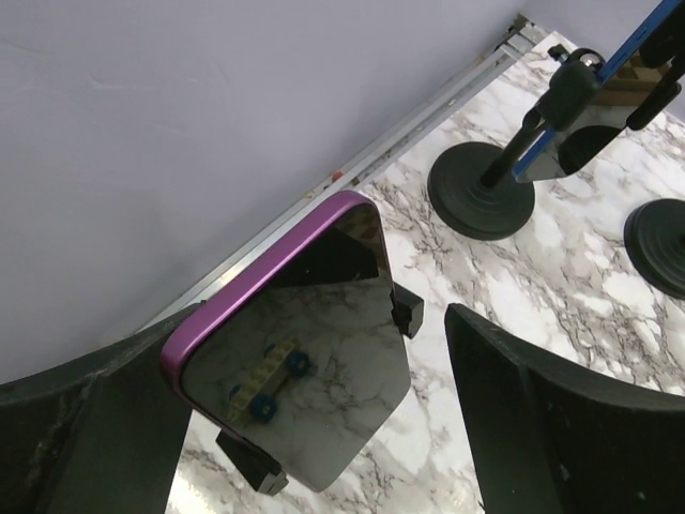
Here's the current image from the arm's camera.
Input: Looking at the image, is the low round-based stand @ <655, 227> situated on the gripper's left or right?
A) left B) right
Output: B
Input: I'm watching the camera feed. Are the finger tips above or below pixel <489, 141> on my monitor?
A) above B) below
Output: B
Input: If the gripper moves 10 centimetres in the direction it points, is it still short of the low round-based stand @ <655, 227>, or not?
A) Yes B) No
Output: A
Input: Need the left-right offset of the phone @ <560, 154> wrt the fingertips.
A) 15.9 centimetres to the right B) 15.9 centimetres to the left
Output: A
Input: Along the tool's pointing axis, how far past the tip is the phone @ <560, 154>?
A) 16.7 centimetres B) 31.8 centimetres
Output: A
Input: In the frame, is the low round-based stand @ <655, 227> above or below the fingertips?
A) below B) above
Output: B
